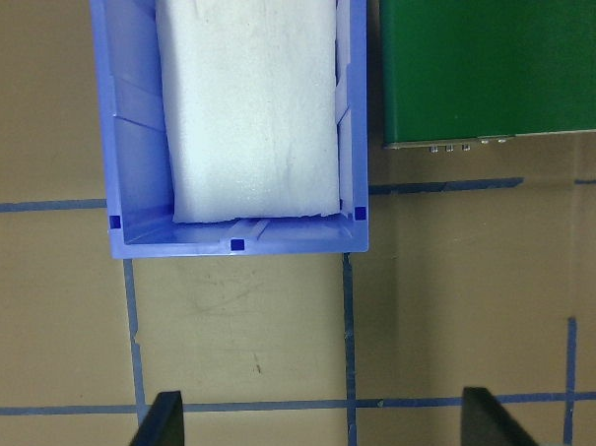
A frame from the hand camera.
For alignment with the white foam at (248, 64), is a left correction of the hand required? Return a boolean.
true
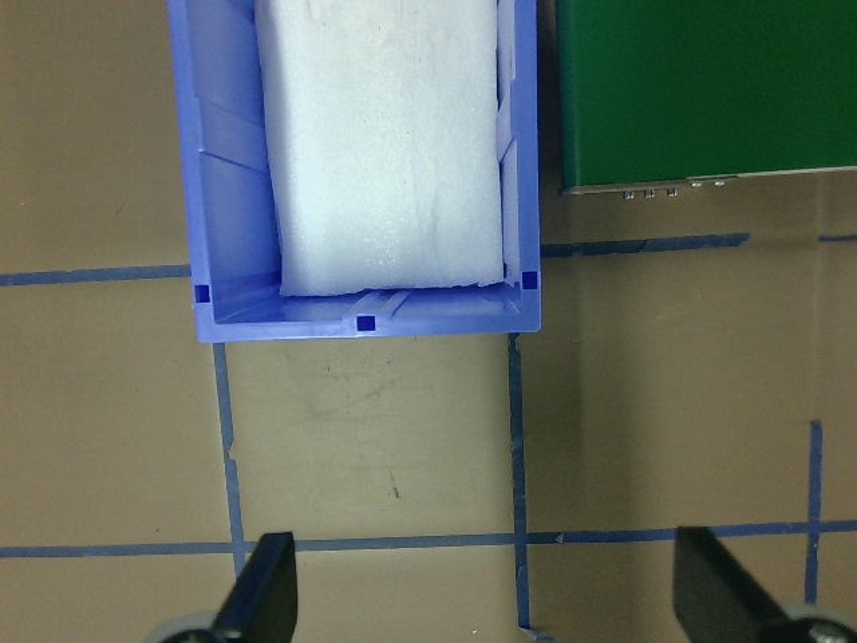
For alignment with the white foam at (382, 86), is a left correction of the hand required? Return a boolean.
true
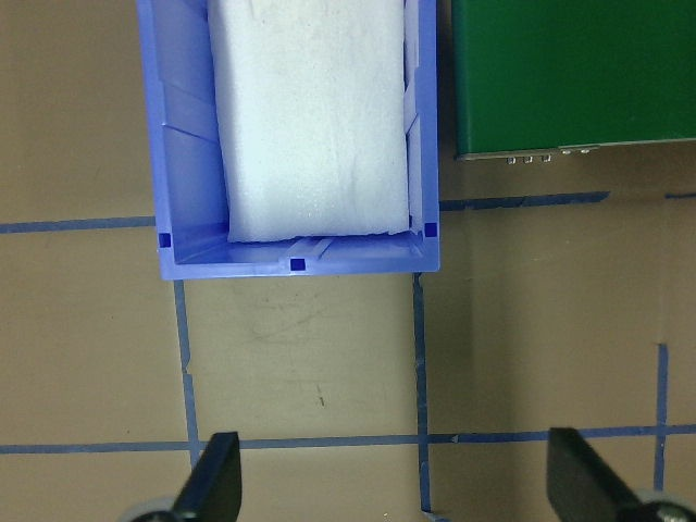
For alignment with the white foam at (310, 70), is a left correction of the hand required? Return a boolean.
true
